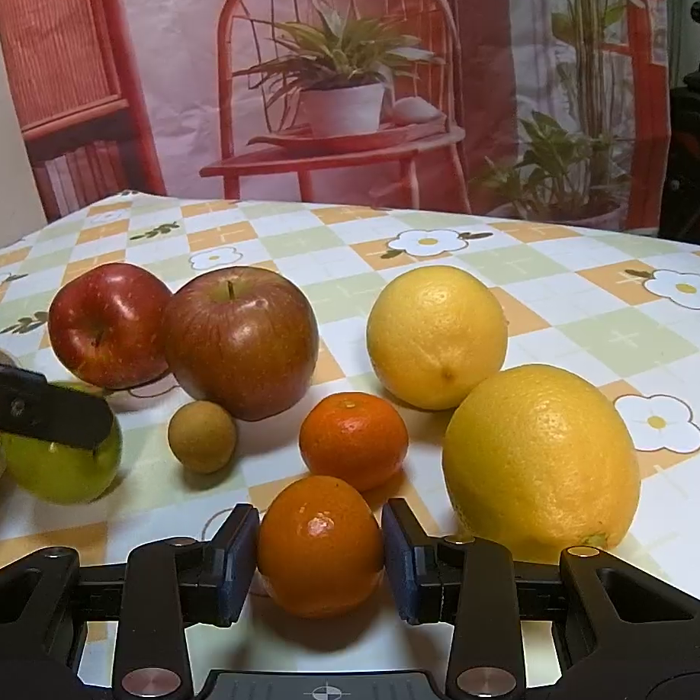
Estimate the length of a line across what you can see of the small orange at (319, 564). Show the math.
Actual size ≈ 3.6 cm
Edges: (319, 476), (319, 618)
Size in pixels = 618 - 476 = 142 px
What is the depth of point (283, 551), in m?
0.129
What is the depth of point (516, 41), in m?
0.845
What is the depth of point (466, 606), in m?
0.076
